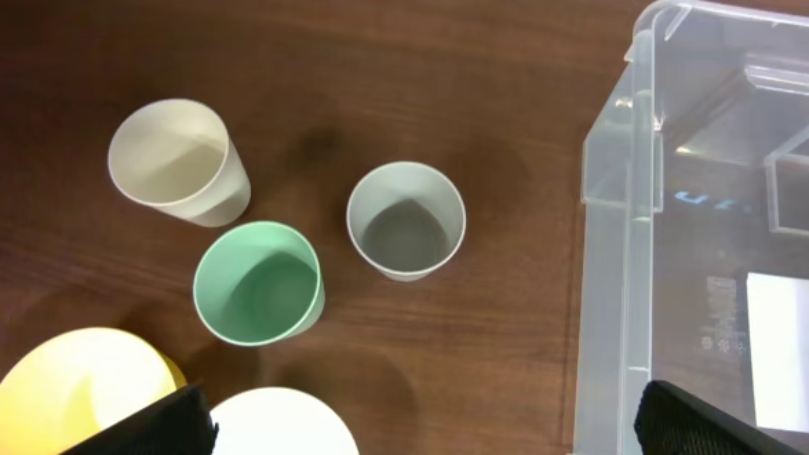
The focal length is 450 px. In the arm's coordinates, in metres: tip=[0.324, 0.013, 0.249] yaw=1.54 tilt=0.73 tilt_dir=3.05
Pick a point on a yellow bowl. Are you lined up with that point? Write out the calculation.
Yellow bowl: pixel (93, 374)
Where the gripper would land if lowered vertically: (410, 385)
Offset right in the image ≈ -0.236 m
Offset up in the image ≈ 0.006 m
Image right, in the arm's axes = (cos(yaw), sin(yaw)) = (cos(1.54), sin(1.54)) = (0.031, 1.000)
Image up, in the arm's axes = (-sin(yaw), cos(yaw)) = (-1.000, 0.031)
Move = offset right × image right + offset up × image up = -0.236 × (0.031, 1.000) + 0.006 × (-1.000, 0.031) = (-0.013, -0.236) m
Target = tip + move = (0.324, 0.013) + (-0.013, -0.236) = (0.311, -0.223) m
Length of the move = √((-0.013)² + (-0.236)²) = 0.236 m
Lined up (within 0.02 m)? 0.236 ≥ 0.02, so no
